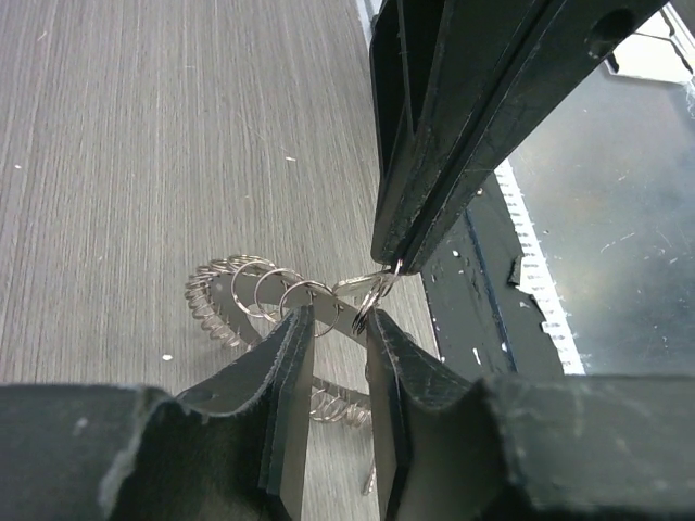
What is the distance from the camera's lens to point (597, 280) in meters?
0.394

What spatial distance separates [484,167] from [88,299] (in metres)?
0.260

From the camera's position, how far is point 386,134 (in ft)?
0.455

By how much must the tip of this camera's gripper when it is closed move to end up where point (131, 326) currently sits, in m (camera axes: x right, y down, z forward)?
(-0.134, 0.022, 0.119)

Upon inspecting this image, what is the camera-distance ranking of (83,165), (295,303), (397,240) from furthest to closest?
(83,165) → (295,303) → (397,240)

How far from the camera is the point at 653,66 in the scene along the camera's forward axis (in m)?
0.584

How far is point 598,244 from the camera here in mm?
415

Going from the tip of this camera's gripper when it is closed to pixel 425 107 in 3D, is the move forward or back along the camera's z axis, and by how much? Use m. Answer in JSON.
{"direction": "back", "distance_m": 0.046}

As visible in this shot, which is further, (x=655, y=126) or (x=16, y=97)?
(x=655, y=126)

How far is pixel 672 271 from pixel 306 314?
44.9cm

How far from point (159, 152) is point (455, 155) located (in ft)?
0.937

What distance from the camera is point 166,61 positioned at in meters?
0.368

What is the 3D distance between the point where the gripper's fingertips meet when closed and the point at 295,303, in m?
0.023

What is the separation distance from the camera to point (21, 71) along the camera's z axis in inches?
12.76

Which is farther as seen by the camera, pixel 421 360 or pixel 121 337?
pixel 121 337

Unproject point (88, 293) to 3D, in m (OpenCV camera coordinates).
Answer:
(-0.166, 0.020, 0.270)

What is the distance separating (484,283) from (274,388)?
0.308m

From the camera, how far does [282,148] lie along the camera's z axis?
1.186 ft

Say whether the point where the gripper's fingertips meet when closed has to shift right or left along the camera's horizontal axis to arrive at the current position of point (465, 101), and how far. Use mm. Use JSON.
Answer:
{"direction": "right", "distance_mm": 31}

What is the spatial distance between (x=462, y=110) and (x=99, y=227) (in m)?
0.274

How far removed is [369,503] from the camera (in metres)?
0.262

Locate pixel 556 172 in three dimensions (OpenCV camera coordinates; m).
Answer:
(0.218, -0.095, 0.444)

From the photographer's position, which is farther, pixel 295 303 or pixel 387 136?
pixel 295 303

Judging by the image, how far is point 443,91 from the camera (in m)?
0.097

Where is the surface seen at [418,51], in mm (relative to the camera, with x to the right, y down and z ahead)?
(20, -59, 119)

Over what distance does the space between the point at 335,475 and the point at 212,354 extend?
0.356 ft

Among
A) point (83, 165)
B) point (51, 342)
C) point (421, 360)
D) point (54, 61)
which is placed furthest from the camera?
point (54, 61)
